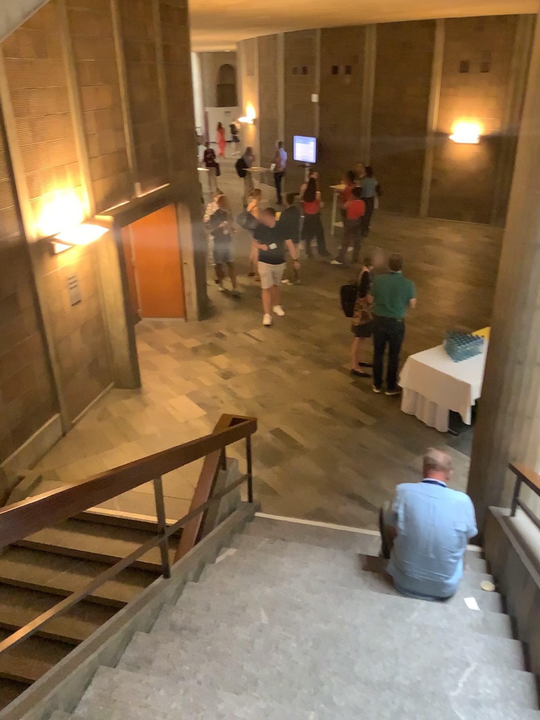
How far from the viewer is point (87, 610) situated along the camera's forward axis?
2805mm

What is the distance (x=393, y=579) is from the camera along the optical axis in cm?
379

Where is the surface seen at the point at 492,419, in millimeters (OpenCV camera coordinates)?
(1723, 516, 4605)

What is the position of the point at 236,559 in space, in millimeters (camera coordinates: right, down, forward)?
(-220, 1400, 4027)

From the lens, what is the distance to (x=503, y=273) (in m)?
4.30

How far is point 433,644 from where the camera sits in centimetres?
311

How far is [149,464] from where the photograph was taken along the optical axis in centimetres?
291

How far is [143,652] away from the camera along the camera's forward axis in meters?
2.75

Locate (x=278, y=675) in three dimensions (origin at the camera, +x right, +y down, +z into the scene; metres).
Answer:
(0.04, 1.48, 2.73)

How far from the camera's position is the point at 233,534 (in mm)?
4523

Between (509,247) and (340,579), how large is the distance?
2556mm

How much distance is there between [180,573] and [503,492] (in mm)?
2456

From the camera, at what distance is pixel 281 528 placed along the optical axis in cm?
475

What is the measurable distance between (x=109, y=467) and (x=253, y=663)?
46.2 inches

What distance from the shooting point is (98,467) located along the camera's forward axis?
2537 millimetres

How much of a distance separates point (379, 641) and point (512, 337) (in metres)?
2.31

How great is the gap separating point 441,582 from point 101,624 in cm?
208
